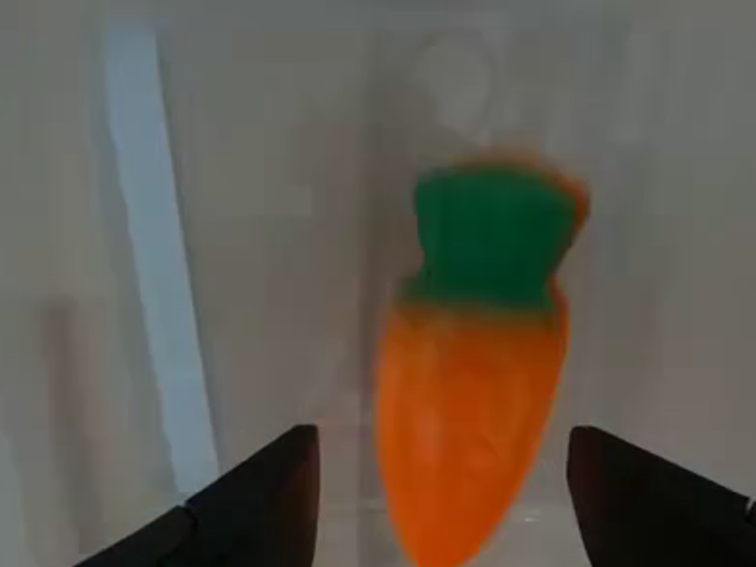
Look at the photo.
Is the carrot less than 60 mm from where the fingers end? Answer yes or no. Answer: Yes
